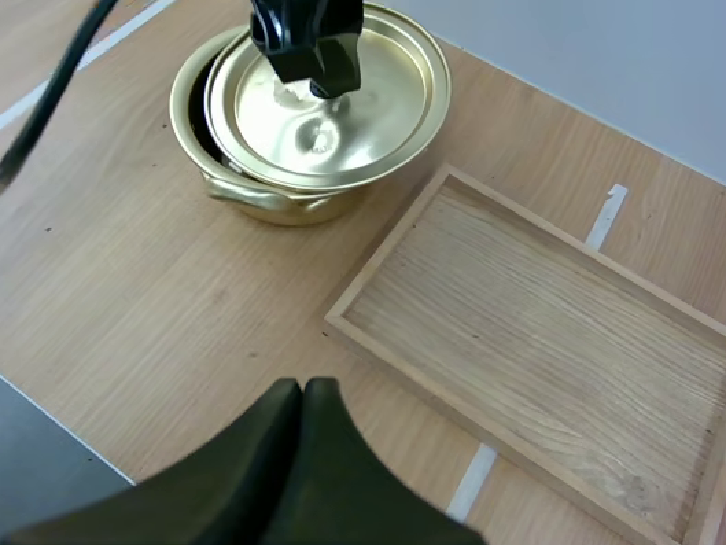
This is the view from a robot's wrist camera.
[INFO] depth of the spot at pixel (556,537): 32 centimeters
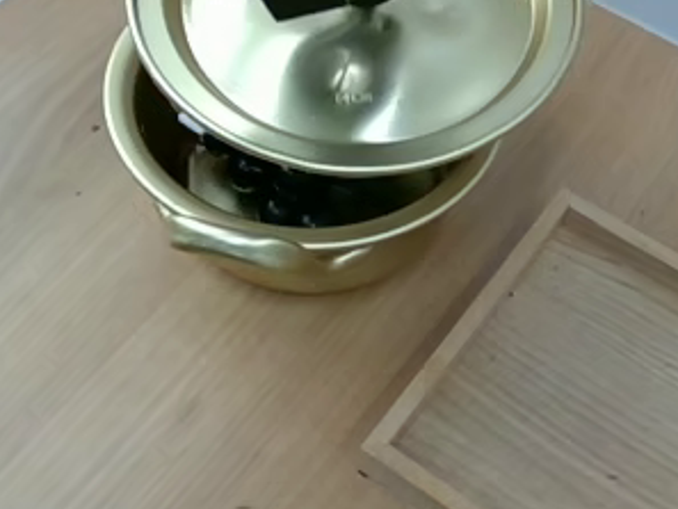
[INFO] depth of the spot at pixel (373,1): 32 centimeters
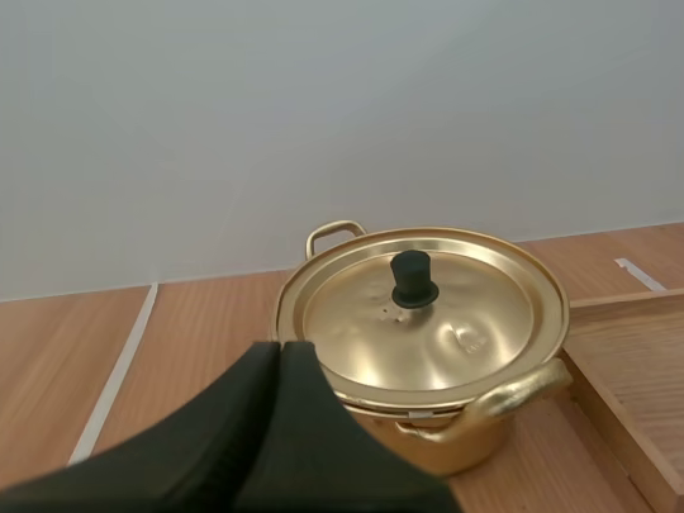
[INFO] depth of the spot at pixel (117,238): 48 centimeters
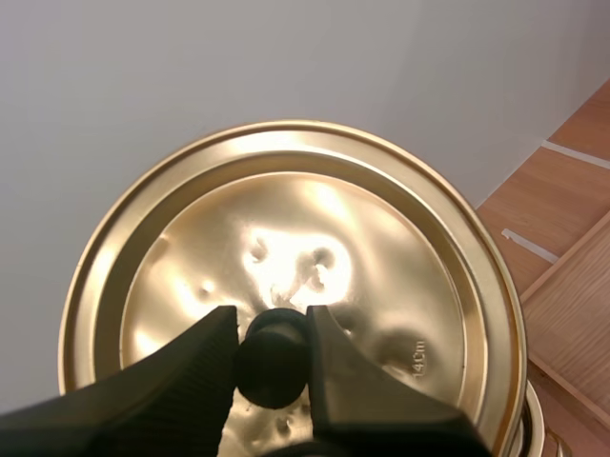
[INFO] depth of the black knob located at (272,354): 11 centimeters
